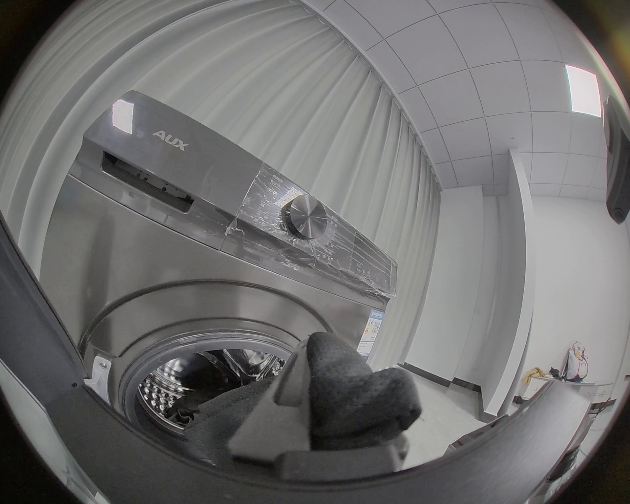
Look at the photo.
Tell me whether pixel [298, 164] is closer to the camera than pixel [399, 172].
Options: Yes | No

Yes

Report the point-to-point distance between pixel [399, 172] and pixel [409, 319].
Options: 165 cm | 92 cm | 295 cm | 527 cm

165 cm

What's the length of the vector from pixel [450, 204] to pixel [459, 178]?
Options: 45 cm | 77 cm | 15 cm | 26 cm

45 cm

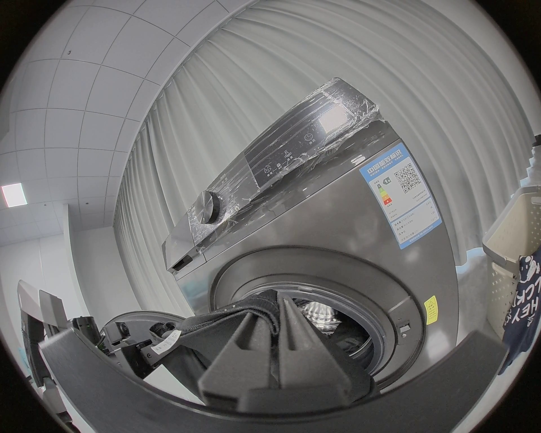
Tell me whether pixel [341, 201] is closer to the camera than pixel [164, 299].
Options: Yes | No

Yes

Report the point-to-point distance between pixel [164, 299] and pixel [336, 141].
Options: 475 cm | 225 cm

225 cm

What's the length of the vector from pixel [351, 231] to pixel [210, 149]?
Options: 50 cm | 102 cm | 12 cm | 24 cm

102 cm

